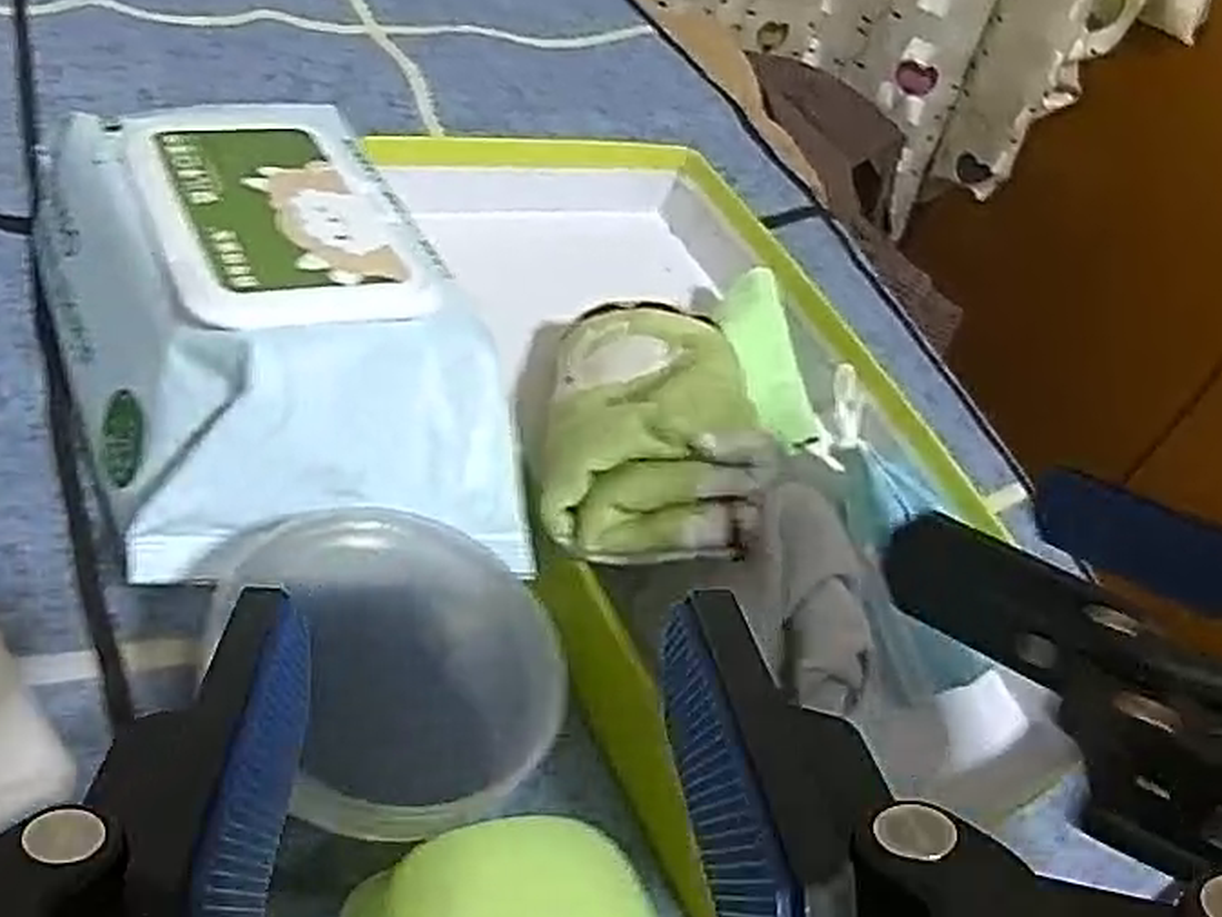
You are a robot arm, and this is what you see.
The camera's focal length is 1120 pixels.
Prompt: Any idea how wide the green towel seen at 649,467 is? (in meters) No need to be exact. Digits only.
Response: 0.06

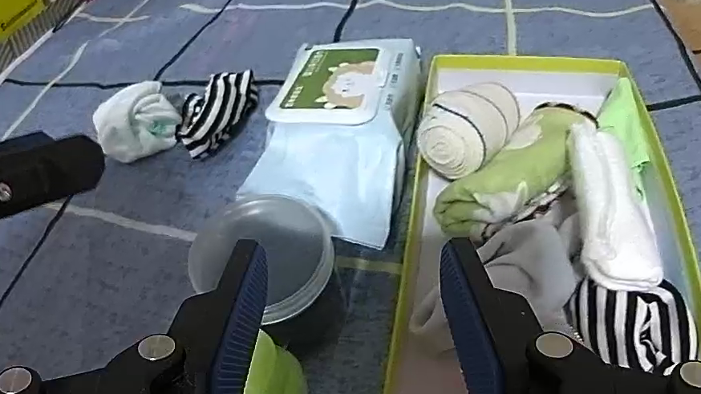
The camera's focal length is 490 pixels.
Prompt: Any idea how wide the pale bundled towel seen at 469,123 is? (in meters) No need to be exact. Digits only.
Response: 0.05

